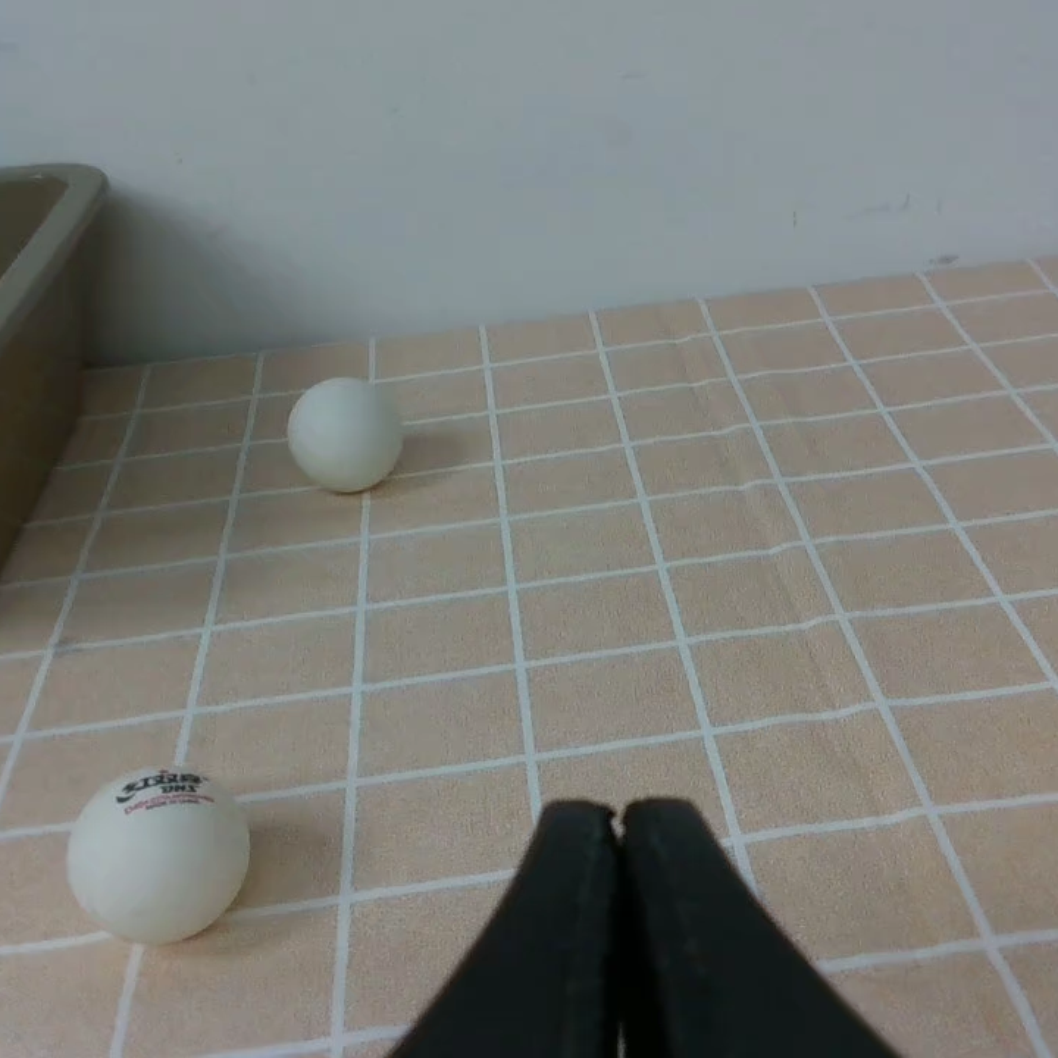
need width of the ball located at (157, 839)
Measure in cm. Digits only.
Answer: 3.9
